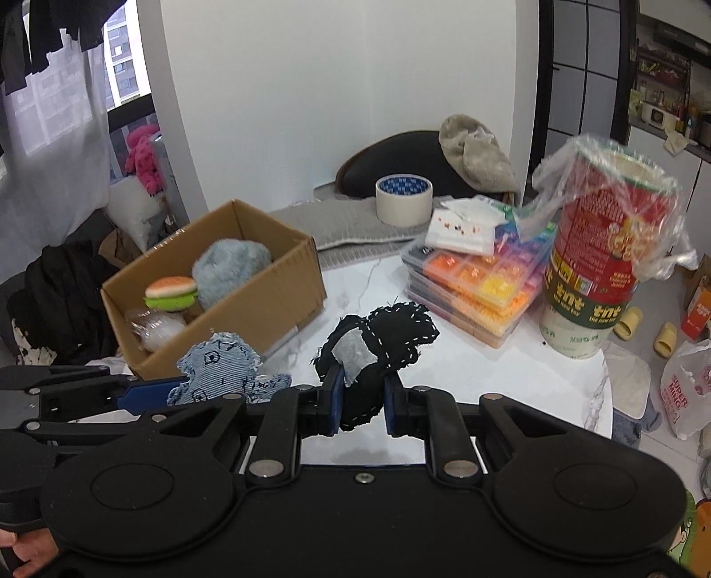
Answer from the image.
Q: Which way should a virtual pan shift the view, right or left, so that the fluffy grey-blue plush drifts toward the centre?
A: left
Q: If you extend the line from the tape roll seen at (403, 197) through the fluffy grey-blue plush beyond the fluffy grey-blue plush, does it keep heading left or right horizontally?
A: left
